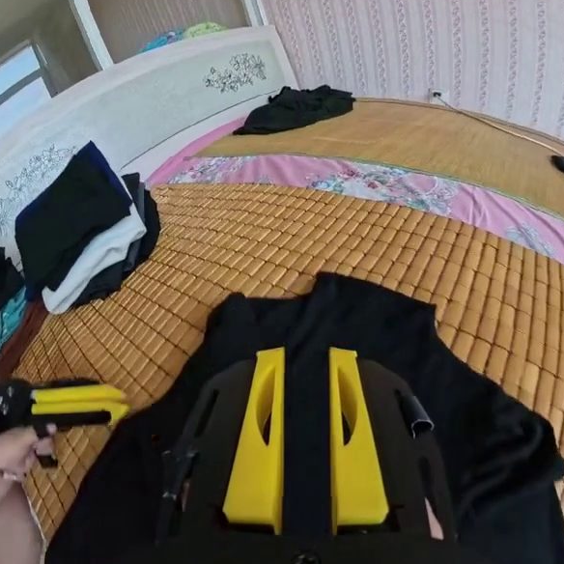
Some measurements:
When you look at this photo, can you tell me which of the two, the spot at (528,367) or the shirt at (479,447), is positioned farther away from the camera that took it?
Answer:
the spot at (528,367)
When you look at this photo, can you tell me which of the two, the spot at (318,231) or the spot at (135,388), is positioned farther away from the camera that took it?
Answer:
the spot at (318,231)
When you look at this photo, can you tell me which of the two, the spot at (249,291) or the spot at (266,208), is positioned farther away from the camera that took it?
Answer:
the spot at (266,208)
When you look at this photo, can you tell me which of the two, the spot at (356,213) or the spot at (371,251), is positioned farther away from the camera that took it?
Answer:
the spot at (356,213)
